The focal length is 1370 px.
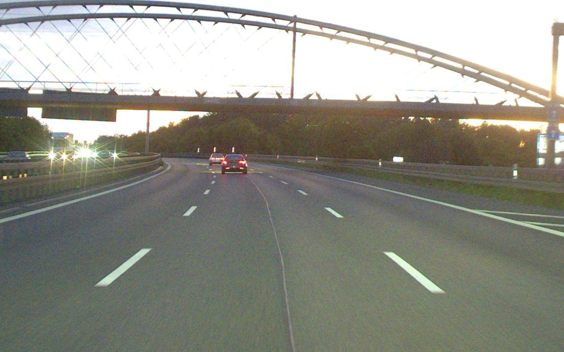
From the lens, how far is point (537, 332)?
11689mm

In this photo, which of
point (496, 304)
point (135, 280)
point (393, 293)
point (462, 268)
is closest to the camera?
point (496, 304)

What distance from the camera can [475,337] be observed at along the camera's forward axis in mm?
11412

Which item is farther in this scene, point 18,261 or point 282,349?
point 18,261

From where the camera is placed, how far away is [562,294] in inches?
584

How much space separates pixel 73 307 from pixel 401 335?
12.1 ft

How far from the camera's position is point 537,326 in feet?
39.9

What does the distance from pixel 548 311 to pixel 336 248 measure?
8315 millimetres

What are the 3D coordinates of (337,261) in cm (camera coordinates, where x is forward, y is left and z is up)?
(1919, -79, -119)

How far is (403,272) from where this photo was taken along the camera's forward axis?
1742 centimetres

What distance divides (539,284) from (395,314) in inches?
134

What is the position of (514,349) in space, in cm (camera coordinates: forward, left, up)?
(1073, -183, -136)

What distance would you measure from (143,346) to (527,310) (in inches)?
173

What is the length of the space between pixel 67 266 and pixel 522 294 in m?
6.31

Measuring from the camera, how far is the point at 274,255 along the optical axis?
20.1m

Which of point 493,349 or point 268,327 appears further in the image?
point 268,327

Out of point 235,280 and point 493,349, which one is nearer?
point 493,349

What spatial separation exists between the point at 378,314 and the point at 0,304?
376cm

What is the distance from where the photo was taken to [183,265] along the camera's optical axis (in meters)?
18.4

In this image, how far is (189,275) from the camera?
16953 millimetres

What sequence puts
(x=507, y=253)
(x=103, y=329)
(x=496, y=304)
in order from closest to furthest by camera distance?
(x=103, y=329) → (x=496, y=304) → (x=507, y=253)

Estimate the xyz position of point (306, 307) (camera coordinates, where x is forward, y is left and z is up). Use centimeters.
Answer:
(1366, -24, -131)

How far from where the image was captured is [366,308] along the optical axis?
44.4 feet
